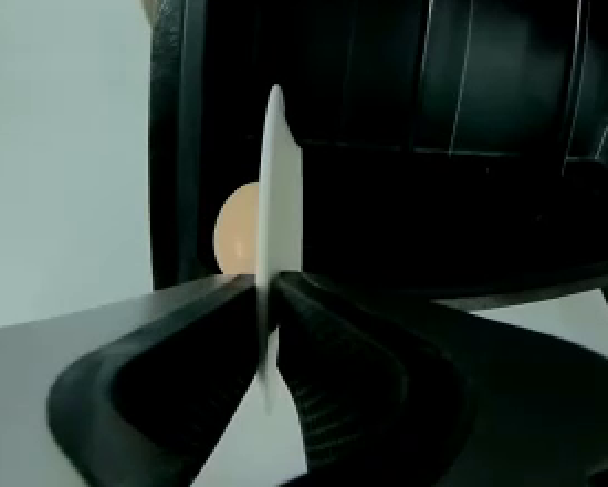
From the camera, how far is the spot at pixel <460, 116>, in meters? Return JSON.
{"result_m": 0.496}
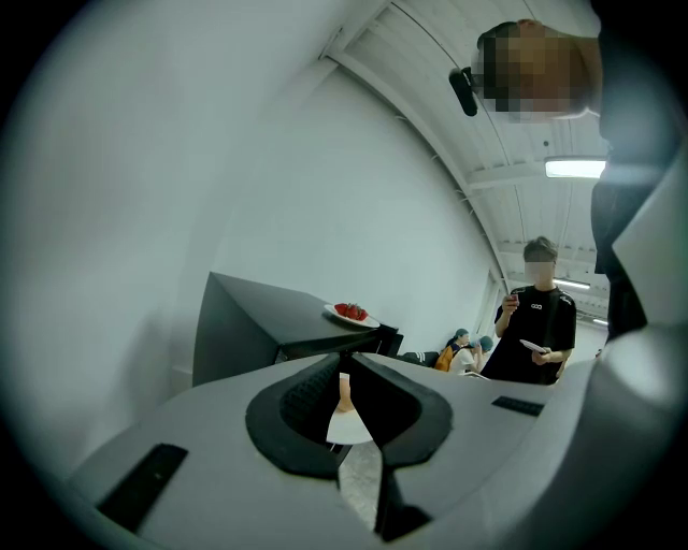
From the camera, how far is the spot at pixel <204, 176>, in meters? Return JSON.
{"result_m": 0.579}
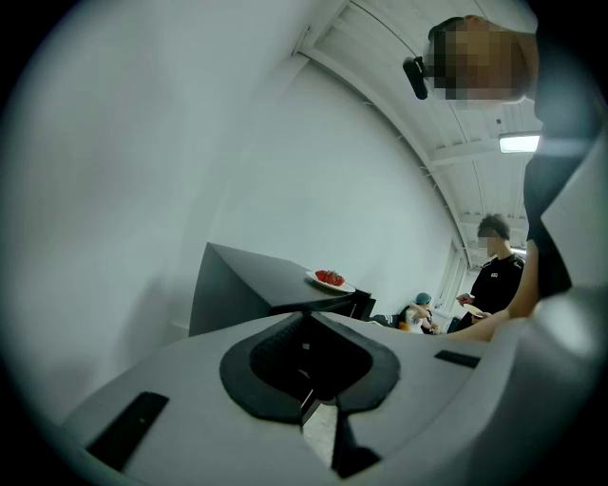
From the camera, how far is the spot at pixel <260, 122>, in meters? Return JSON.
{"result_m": 0.786}
